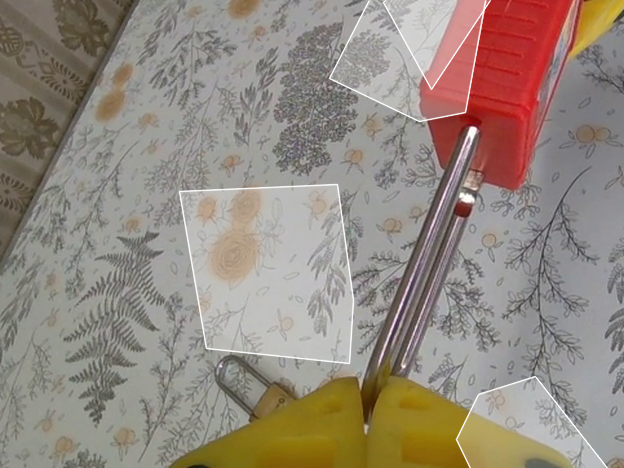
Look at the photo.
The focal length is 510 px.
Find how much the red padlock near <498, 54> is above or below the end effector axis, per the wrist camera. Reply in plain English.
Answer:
Offset is 6.0 cm up.
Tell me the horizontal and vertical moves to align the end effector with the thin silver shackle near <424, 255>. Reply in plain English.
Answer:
Move the gripper 1.0 cm right and 2.8 cm up.
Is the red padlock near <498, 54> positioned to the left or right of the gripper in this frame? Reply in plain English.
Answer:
The red padlock near <498, 54>? right.
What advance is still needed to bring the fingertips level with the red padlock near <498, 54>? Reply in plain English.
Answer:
That'd be 2.3 cm.
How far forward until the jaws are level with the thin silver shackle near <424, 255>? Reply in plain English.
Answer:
Roughly 0.8 cm ahead of the tips.
